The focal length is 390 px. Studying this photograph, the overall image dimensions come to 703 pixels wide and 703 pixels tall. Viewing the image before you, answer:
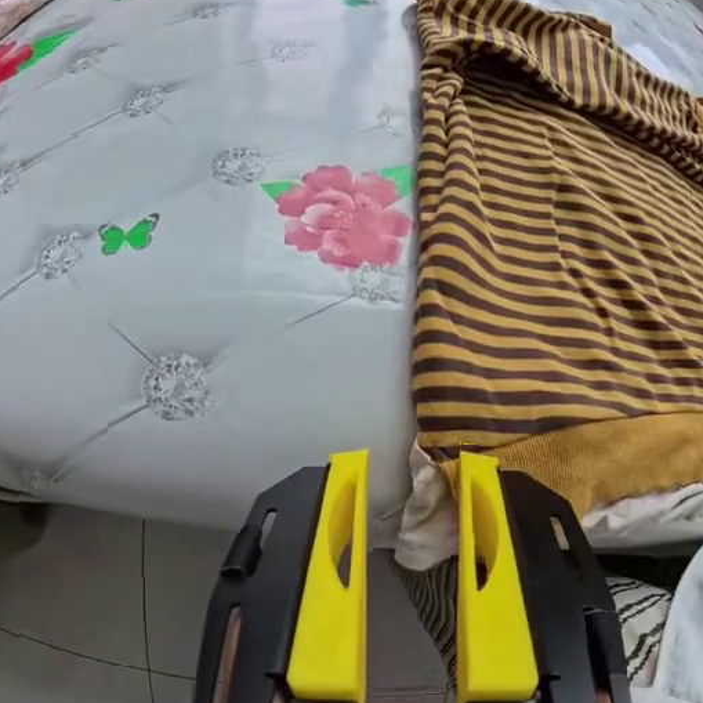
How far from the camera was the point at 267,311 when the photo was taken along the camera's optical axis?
18.0 centimetres

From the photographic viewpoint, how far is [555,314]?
19.8cm

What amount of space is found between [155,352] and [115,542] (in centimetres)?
82.5

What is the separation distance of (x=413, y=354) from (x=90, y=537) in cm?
92.1

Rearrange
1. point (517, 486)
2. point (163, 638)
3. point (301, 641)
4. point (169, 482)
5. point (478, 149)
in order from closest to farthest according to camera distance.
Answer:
point (301, 641) < point (517, 486) < point (169, 482) < point (478, 149) < point (163, 638)

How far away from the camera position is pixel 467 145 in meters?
0.218

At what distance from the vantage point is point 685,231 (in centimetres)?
24.7

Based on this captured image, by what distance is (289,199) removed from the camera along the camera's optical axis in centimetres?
20.4

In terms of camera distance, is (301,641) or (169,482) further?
(169,482)

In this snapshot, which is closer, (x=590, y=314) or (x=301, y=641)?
(x=301, y=641)

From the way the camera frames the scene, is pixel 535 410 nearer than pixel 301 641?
No

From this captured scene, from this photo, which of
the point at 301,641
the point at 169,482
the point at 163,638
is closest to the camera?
the point at 301,641

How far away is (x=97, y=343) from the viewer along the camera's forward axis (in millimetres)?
169

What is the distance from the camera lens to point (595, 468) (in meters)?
0.161

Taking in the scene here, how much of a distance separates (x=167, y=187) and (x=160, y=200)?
10 millimetres

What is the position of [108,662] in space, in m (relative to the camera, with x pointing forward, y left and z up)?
(0.637, 0.638, -0.671)

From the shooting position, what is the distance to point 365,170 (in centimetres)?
21.8

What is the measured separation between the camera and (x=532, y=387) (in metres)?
0.173

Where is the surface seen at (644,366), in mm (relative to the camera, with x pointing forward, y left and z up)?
(193, -175, 0)

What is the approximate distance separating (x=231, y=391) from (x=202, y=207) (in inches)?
3.98

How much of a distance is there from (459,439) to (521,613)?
4.21 inches

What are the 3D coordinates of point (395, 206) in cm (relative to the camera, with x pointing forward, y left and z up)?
(21.1, -2.2, 8.1)

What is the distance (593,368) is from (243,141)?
23.9cm
